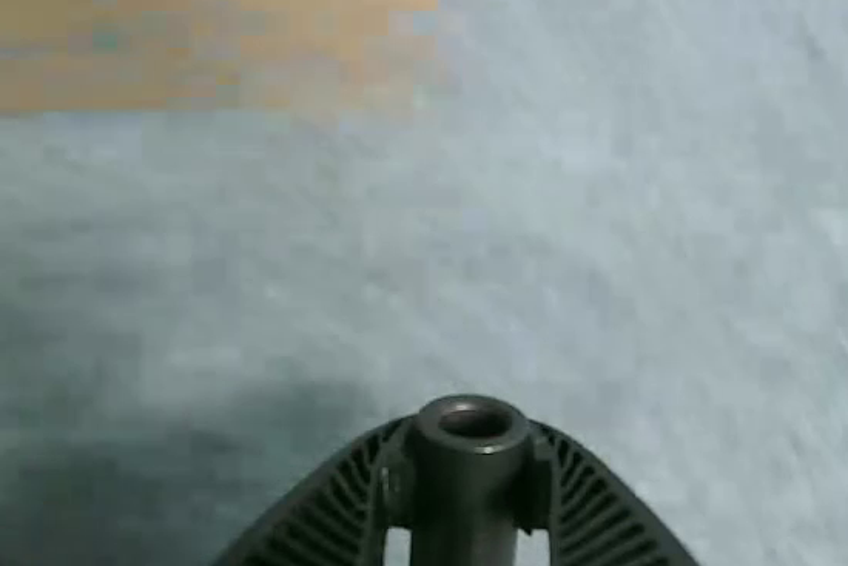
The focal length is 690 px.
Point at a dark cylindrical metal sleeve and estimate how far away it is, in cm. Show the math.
Pixel: (454, 492)
Opposite edges: (412, 511), (515, 511)
Apparent span = 515 - 412 = 103 px
Actual span ≈ 1.7 cm
Distance from the camera = focal length * actual span / apparent span = 690 * 1.7 / 103 = 11.4 cm
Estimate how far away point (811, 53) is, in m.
0.229
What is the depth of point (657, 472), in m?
0.173
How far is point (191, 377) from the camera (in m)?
0.170
